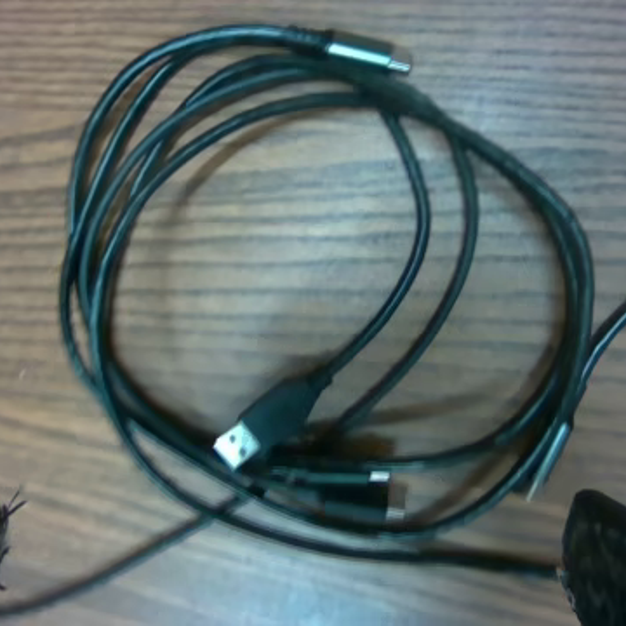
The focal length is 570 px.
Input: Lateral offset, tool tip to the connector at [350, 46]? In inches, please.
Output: Just about 0.7 inches right.
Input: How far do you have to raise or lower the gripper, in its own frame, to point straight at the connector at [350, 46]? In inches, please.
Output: Move the gripper 2.9 inches up.
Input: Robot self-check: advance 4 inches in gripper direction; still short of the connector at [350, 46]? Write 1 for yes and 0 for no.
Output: 1
